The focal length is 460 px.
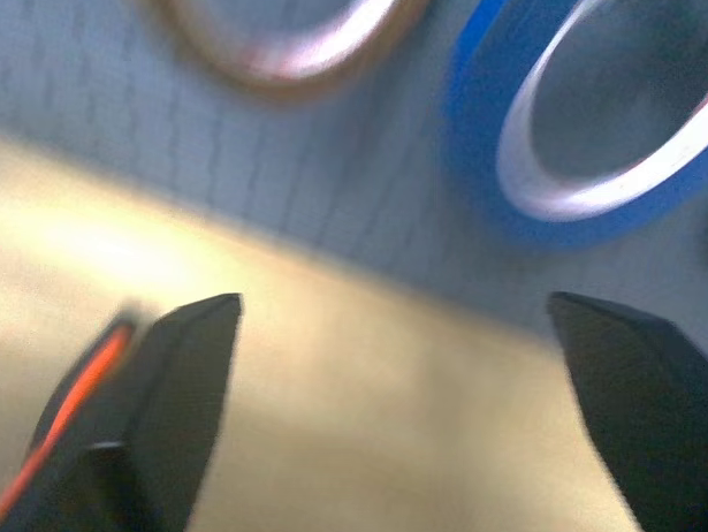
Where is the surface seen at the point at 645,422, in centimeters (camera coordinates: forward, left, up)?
(7.2, -4.6, -2.5)

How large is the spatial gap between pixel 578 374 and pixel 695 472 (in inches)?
1.15

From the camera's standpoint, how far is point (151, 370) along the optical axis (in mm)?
66

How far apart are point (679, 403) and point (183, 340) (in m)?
0.07

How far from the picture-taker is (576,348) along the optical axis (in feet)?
0.30

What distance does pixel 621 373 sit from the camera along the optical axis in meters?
0.08

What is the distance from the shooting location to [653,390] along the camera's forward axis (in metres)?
0.07

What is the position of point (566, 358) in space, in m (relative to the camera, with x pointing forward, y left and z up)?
(0.095, -0.045, -0.019)

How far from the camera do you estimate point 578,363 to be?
3.59 inches

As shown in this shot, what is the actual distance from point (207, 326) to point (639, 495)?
0.08 m

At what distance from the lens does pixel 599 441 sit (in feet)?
0.27

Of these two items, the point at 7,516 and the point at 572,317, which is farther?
the point at 572,317

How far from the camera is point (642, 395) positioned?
7.2 cm

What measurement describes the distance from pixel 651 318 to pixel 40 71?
0.29m

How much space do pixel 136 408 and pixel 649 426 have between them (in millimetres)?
77

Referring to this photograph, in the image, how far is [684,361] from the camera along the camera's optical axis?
69 mm

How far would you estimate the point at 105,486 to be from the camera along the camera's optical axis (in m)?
0.06

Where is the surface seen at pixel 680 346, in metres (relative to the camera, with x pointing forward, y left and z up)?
(0.072, -0.052, -0.013)
